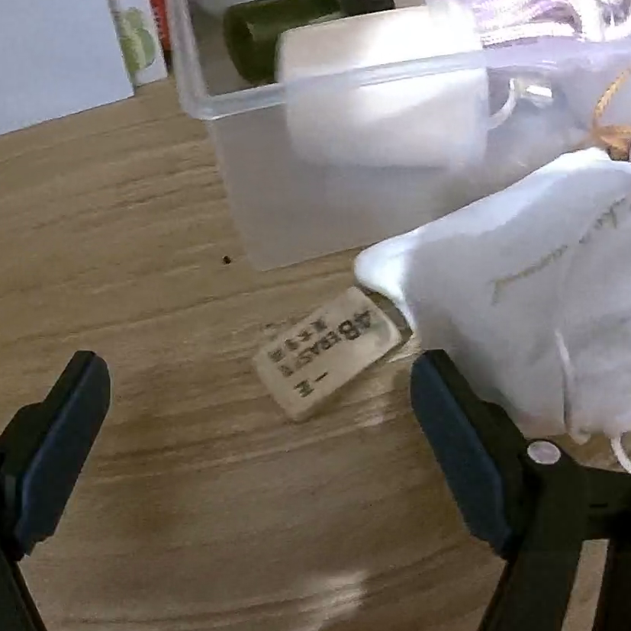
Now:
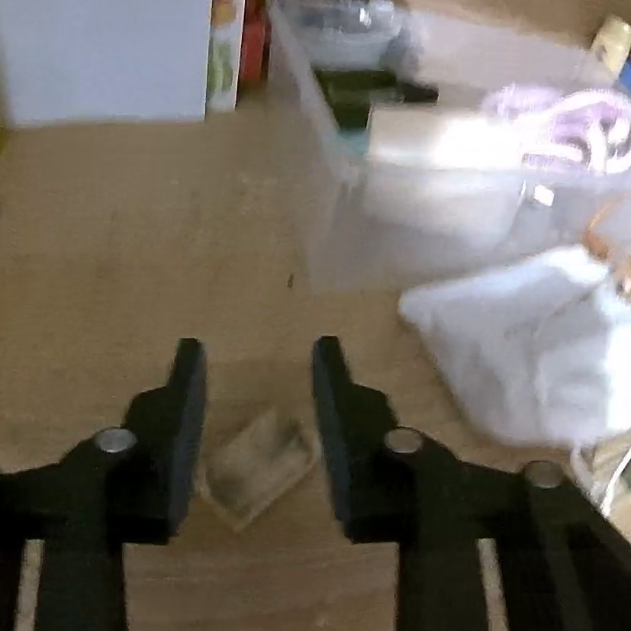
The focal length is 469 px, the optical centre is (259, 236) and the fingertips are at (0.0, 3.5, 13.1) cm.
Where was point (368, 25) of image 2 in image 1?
out of view
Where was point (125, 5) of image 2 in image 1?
[13, 3]
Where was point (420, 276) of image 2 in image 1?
[383, 226]
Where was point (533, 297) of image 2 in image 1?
[536, 225]
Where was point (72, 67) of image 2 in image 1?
out of view
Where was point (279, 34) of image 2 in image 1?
out of view
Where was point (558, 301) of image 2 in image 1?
[571, 225]
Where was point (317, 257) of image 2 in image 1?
[245, 225]
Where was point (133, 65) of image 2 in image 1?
[41, 61]
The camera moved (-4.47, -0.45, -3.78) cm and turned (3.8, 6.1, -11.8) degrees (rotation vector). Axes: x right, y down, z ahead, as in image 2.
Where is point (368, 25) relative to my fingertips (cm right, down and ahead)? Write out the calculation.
Same point in image 1: out of view, so can't triangulate
Depth by eye: about 26.5 cm
Right of the camera: about 6.8 cm
Down from the camera: about -13.1 cm
From the fingertips = (right, down, depth) - fingertips = (6.8, -13.1, 26.5) - (0.0, 3.5, 13.1) = (6.8, -16.6, 13.4) cm
Would the fingertips close on that exact spot? no
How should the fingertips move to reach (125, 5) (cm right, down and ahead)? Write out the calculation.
Same point in image 1: (13, 3)
Lens distortion: too large to triangulate
Depth by eye: about 22.1 cm
Right of the camera: about -7.1 cm
Down from the camera: about -12.3 cm
From the fingertips = (right, down, depth) - fingertips = (-7.1, -12.3, 22.1) - (0.0, 3.5, 13.1) = (-7.1, -15.8, 9.0) cm
Would the fingertips close on that exact spot? no
